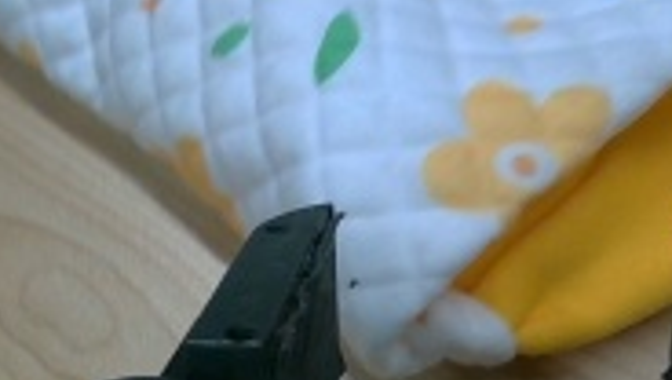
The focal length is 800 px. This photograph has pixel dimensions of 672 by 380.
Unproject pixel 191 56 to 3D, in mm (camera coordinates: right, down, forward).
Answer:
(-26, -24, 150)

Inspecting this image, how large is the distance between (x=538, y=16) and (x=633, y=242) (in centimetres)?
4.7

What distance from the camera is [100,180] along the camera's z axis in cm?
17.8

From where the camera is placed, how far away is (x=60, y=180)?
0.592 ft

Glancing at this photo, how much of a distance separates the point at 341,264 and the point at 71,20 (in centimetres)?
8.7

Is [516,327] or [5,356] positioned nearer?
[516,327]

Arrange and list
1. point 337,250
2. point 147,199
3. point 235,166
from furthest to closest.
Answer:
point 147,199, point 235,166, point 337,250

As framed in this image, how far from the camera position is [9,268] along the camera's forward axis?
6.63 inches

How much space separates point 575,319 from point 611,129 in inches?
1.30

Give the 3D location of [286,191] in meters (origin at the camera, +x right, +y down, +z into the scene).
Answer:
(-0.008, 0.000, 0.135)

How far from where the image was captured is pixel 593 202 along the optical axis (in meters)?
0.132

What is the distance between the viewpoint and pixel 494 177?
0.412 feet

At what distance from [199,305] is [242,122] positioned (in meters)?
0.037

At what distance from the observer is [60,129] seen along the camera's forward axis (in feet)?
0.622

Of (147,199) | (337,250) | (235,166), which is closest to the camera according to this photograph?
(337,250)

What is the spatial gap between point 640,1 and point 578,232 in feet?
0.155

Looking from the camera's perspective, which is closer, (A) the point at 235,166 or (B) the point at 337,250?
(B) the point at 337,250

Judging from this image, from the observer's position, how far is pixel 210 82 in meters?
0.147

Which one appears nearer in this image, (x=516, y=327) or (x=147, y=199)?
(x=516, y=327)

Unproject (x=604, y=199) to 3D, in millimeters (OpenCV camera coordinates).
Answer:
(46, 2, 132)

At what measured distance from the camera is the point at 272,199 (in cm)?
13.7

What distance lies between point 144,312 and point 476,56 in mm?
79

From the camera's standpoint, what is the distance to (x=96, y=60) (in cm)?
17.0
